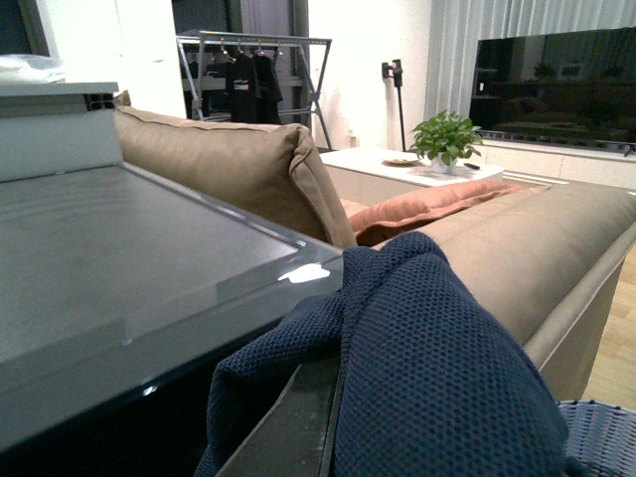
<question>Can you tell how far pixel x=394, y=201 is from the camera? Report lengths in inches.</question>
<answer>That's 43.9 inches.</answer>
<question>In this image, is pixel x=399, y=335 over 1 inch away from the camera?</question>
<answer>Yep.</answer>
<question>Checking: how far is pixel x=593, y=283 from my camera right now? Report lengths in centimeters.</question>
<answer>That's 66.4 centimeters.</answer>
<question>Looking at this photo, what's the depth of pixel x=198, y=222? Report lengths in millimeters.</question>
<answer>Roughly 351 millimeters.</answer>
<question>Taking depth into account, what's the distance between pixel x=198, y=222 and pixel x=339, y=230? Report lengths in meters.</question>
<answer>The distance is about 0.374 meters.</answer>
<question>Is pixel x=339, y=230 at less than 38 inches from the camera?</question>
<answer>Yep.</answer>
